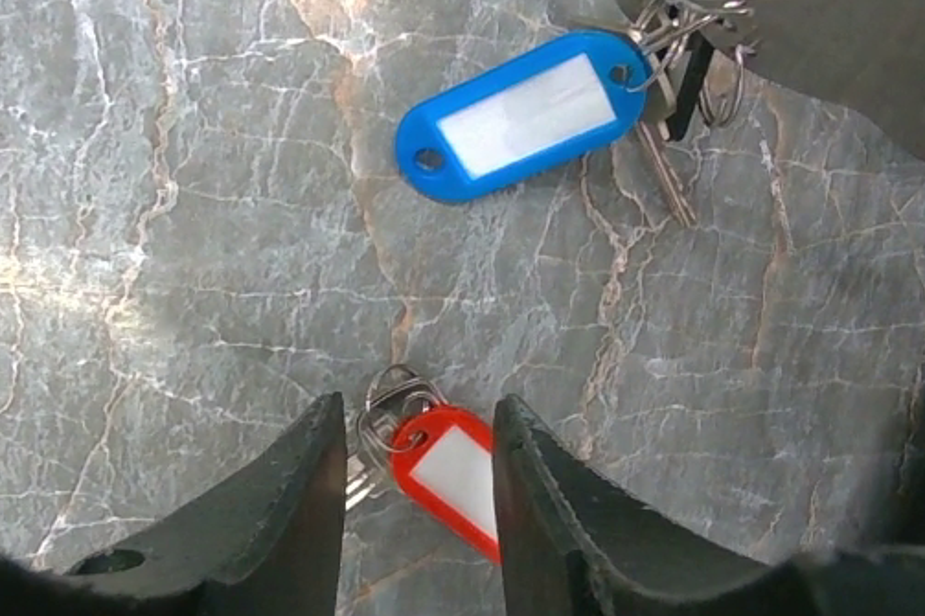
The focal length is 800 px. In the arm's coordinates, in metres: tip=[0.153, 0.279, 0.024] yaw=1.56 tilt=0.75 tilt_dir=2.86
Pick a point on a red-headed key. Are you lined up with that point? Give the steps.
Red-headed key: at (455, 473)
Spot straight below the gripper: (398, 385)
Gap right in the picture ≈ 0.012 m
Gap up in the picture ≈ -0.020 m
Picture right, in the arm's axes = (cos(yaw), sin(yaw)) = (cos(1.56), sin(1.56)) = (0.011, 1.000)
Picture up, in the arm's axes = (-sin(yaw), cos(yaw)) = (-1.000, 0.011)
Move = gap right · picture right + gap up · picture up = 0.012 · (0.011, 1.000) + (-0.020) · (-1.000, 0.011) = (0.020, 0.012) m
New position = tip + move = (0.153, 0.279) + (0.020, 0.012) = (0.173, 0.291) m
Length of the move = √(0.020² + 0.012²) = 0.023 m
Lined up (within 0.02 m)? 0.023 ≥ 0.02, so no
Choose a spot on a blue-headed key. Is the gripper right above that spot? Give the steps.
Blue-headed key: at (515, 118)
Spot straight below the gripper: (398, 385)
Gap right in the picture ≈ 0.018 m
Gap up in the picture ≈ 0.053 m
Picture right, in the arm's axes = (cos(yaw), sin(yaw)) = (cos(1.56), sin(1.56)) = (0.011, 1.000)
Picture up, in the arm's axes = (-sin(yaw), cos(yaw)) = (-1.000, 0.011)
Move = gap right · picture right + gap up · picture up = 0.018 · (0.011, 1.000) + 0.053 · (-1.000, 0.011) = (-0.053, 0.019) m
New position = tip + move = (0.153, 0.279) + (-0.053, 0.019) = (0.100, 0.298) m
Length of the move = √((-0.053)² + 0.019²) = 0.056 m
Lined up (within 0.02 m)? 0.056 ≥ 0.02, so no
